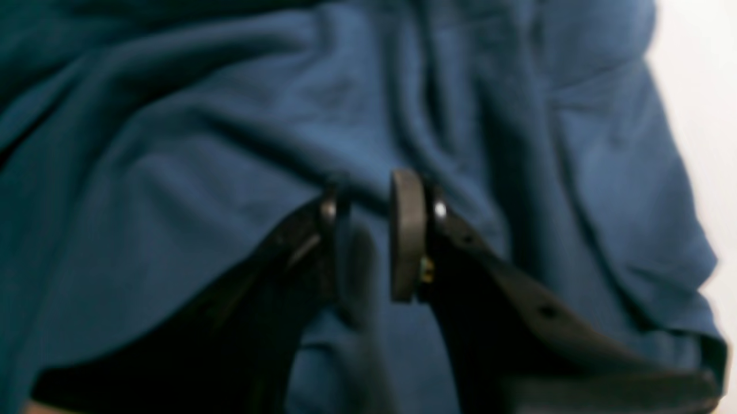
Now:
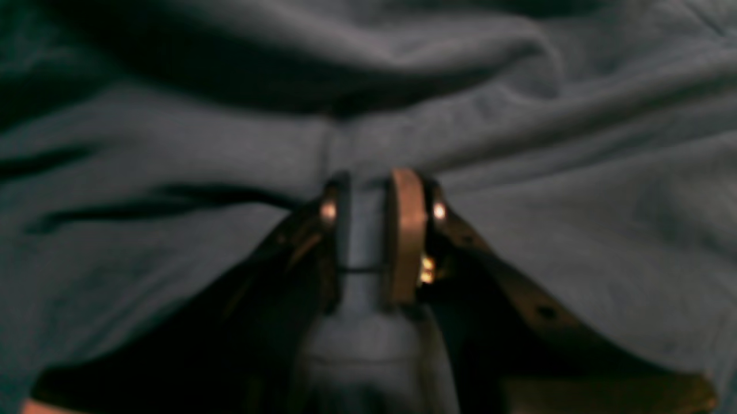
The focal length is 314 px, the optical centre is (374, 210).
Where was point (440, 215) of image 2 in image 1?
on the gripper
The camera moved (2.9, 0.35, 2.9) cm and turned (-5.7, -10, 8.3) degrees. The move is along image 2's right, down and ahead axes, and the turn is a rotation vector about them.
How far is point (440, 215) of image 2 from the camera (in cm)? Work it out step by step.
In image 1: it moves with the camera, so can't triangulate
Estimated depth: about 9.2 cm
